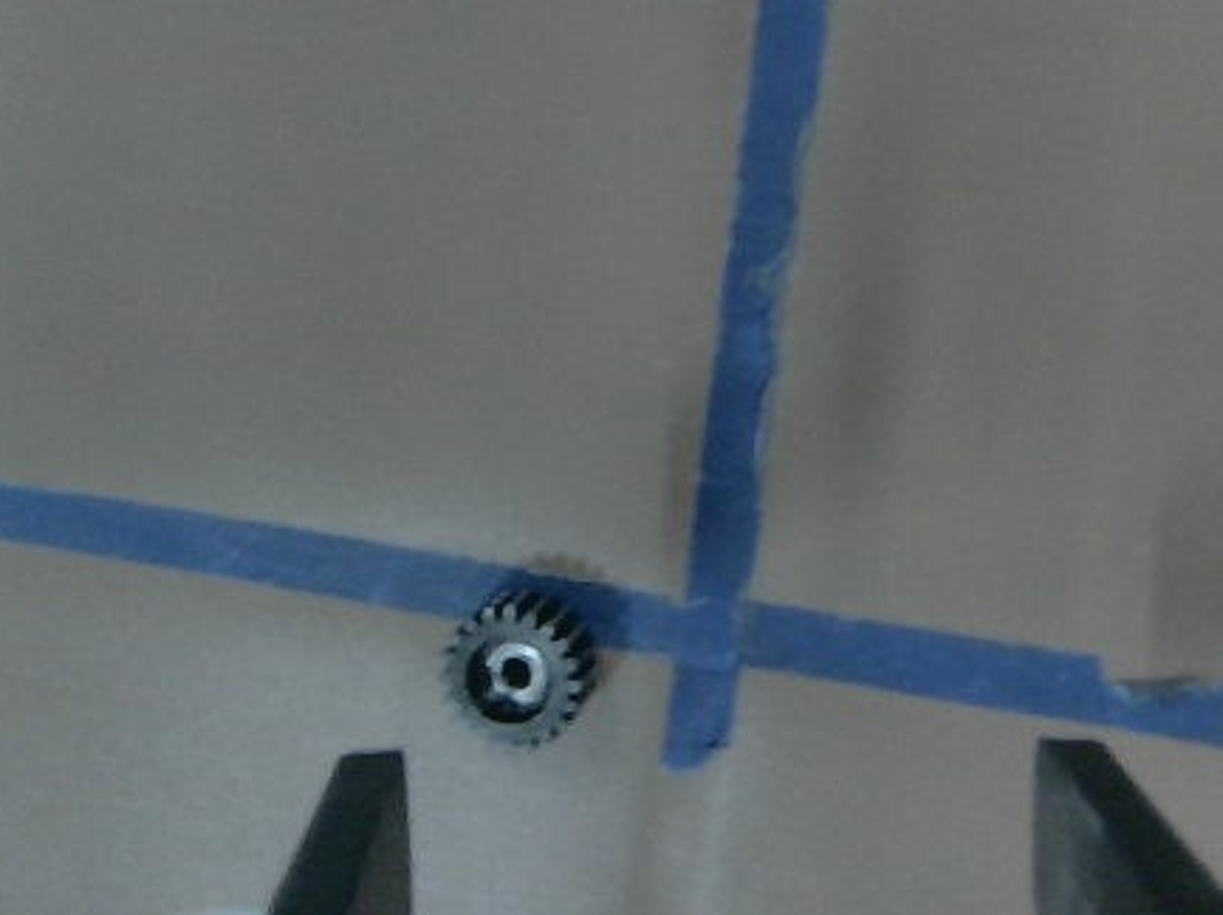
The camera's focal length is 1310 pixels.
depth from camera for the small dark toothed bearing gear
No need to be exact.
approx. 20 cm
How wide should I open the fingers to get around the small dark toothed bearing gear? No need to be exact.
approx. 2 cm
